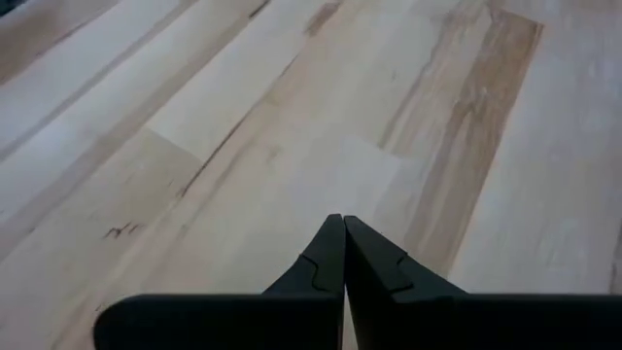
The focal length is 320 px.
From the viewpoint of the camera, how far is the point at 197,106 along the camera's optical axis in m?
0.183

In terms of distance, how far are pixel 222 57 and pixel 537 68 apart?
8.21 inches

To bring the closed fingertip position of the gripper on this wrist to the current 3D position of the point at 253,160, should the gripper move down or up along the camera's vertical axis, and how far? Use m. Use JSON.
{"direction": "up", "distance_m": 0.027}

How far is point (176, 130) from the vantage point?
0.176m

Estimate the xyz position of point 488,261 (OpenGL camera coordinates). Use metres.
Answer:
(0.084, -0.041, -0.150)

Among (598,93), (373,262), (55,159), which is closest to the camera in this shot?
(373,262)

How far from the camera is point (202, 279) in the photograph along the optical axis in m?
0.142

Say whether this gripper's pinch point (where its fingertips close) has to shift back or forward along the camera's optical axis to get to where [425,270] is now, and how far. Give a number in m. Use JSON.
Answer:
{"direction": "back", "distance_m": 0.042}

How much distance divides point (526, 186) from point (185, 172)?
0.183m

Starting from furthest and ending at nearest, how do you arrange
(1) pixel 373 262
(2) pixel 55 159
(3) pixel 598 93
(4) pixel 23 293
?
(3) pixel 598 93, (2) pixel 55 159, (4) pixel 23 293, (1) pixel 373 262

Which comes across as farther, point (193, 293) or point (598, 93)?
point (598, 93)

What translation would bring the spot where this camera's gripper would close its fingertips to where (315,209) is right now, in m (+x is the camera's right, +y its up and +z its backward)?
(-0.010, 0.002, -0.049)

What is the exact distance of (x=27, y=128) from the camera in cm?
17.2

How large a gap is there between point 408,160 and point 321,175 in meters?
0.049

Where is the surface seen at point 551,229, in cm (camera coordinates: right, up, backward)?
(12.1, -2.7, -15.9)

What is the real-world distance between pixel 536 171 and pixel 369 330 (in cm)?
15.5

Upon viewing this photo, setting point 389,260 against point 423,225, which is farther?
point 423,225

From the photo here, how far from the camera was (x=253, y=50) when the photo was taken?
0.671 ft

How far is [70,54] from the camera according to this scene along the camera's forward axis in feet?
0.645

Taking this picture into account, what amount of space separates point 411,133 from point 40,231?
196mm

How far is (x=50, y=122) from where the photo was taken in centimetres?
17.4

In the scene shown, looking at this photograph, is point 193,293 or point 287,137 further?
point 287,137

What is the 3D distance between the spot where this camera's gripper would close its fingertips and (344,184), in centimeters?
5.8

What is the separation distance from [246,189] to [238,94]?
0.204 feet

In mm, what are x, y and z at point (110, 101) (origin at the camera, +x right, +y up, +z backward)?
(-120, 44, -182)

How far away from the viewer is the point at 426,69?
0.203 m

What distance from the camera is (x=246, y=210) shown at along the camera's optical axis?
0.515 feet
